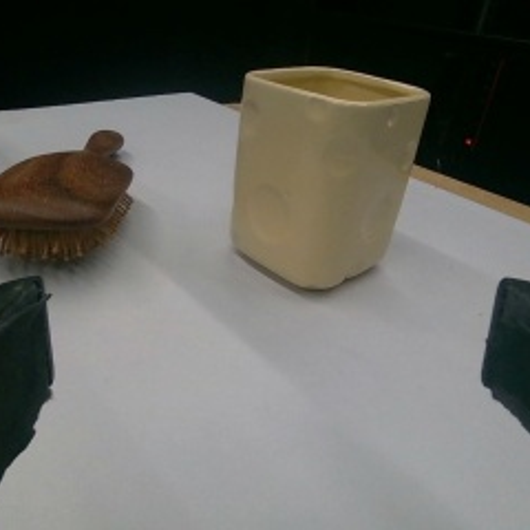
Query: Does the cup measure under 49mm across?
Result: nope
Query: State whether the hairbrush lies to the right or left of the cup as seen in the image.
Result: left
